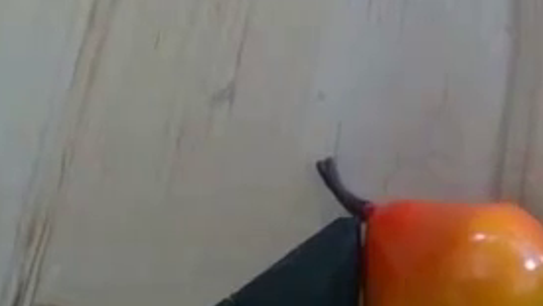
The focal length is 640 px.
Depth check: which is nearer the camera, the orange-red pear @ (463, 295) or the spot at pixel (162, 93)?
Going with the orange-red pear @ (463, 295).
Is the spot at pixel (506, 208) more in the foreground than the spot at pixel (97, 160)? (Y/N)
Y
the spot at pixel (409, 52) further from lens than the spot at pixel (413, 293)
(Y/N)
Y
